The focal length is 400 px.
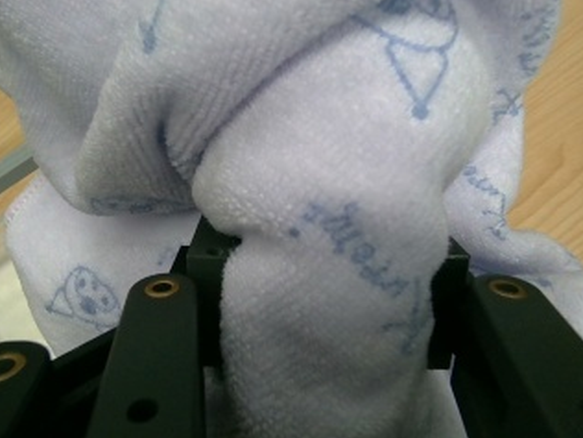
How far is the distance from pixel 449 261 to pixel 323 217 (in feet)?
0.093

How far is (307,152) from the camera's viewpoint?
6.7cm

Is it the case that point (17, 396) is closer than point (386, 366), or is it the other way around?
point (17, 396)

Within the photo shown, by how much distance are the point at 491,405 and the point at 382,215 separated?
3.7cm

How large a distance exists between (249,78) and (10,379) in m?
0.059

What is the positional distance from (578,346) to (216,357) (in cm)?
6.0

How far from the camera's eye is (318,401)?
0.238ft

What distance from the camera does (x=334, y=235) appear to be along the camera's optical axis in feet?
0.218

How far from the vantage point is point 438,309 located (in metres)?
0.080

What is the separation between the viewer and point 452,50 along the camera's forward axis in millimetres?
69

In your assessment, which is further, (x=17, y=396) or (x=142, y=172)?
(x=142, y=172)

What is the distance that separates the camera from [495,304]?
0.072 meters

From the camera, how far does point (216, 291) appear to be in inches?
3.00

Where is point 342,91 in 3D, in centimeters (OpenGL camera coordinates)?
(0.8, 2.1, -6.7)

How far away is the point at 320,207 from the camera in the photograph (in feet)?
0.217

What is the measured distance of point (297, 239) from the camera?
0.222ft

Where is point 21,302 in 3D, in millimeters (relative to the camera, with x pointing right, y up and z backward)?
(-204, -63, -289)

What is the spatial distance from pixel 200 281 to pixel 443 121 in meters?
0.052

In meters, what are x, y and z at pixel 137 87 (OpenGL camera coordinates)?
(-0.027, 0.023, -0.069)

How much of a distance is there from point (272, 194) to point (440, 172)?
0.096 ft
